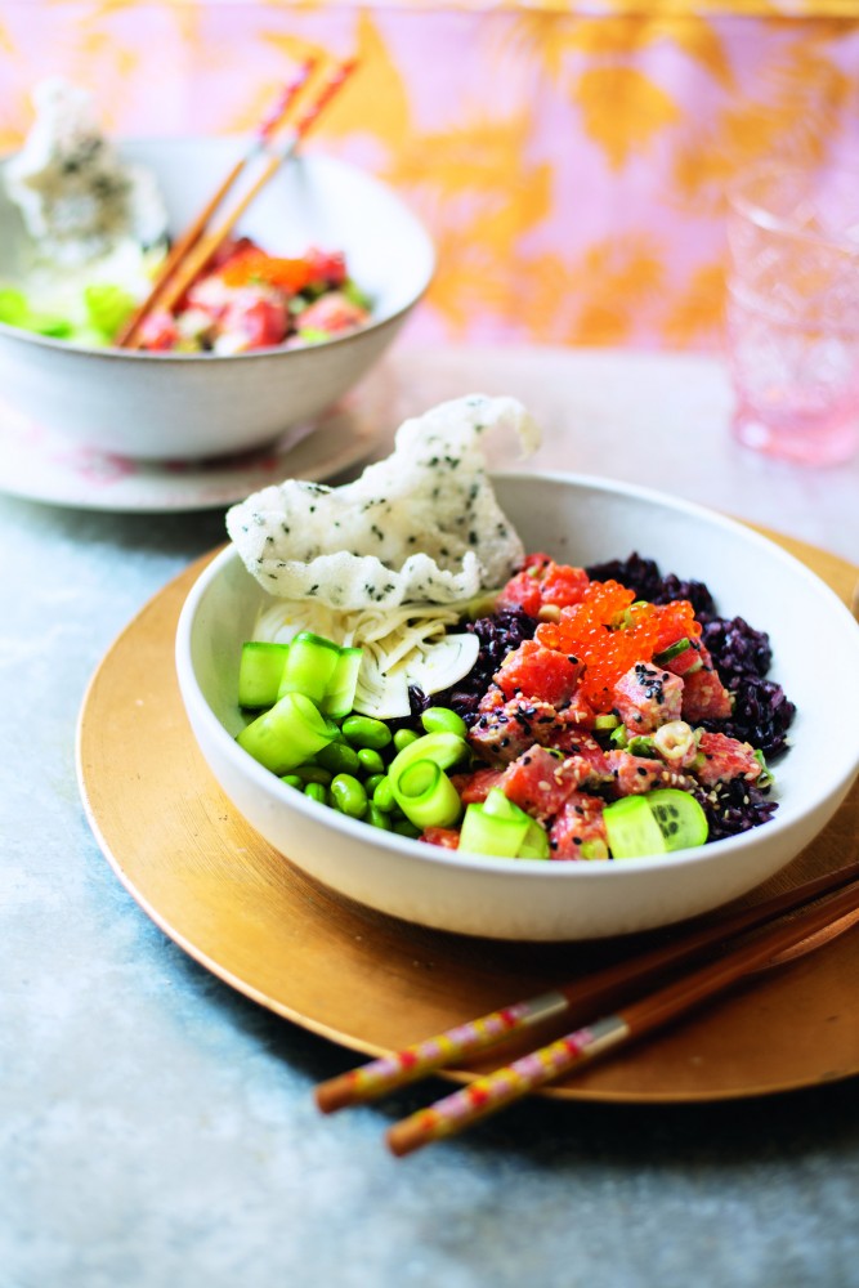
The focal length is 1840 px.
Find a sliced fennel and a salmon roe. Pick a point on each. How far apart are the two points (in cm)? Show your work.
Sliced fennel: pixel (383, 648), depth ~ 58.3 cm
Salmon roe: pixel (614, 635), depth ~ 55.8 cm
Difference in the image plane ~ 7.1 cm
Depth difference = 58.3 - 55.8 = 2.5 cm
Distance = sqrt(difference in the image plane**2 + depth difference**2) = sqrt(7.1**2 + 2.5**2) = 7.5 cm
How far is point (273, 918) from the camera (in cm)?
50.5
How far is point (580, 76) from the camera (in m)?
1.05
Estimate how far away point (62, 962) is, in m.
0.51
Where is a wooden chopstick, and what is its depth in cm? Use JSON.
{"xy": [214, 240], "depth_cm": 78.2}
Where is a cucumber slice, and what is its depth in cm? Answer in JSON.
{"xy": [654, 823], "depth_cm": 50.0}
